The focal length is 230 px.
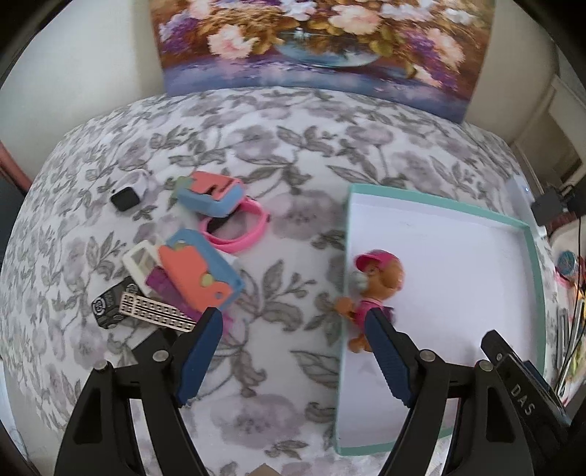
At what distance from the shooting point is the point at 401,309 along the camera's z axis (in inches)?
7.16

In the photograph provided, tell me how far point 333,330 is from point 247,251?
0.104 m

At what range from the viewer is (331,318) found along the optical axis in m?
0.183

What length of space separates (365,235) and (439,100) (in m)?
0.338

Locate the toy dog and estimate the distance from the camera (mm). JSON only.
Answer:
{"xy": [374, 289], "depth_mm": 151}

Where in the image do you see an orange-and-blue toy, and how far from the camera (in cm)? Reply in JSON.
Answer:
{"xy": [200, 275], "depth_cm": 14.9}

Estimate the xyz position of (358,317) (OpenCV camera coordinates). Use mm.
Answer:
(47, 46, 148)

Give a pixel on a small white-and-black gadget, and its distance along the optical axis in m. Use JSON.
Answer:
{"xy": [130, 190], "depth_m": 0.210}

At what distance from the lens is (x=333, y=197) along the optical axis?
227 millimetres

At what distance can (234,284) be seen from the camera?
151 millimetres

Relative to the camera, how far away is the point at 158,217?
0.729 ft

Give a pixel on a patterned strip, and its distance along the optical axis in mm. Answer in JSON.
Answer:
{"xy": [154, 311], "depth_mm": 163}

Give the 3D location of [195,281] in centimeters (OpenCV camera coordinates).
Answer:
(-6.8, 2.1, 14.7)

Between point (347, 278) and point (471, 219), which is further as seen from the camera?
point (471, 219)

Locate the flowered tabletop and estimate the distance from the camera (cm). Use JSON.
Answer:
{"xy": [278, 176], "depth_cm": 23.7}

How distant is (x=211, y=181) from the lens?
200 millimetres

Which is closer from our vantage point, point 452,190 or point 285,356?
point 285,356

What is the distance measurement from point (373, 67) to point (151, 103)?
1.450ft

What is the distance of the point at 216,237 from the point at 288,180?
0.318 feet

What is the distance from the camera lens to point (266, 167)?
242 mm

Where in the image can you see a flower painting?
(322, 40)

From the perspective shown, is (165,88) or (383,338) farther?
(165,88)

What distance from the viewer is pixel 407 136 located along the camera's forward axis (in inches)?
10.60
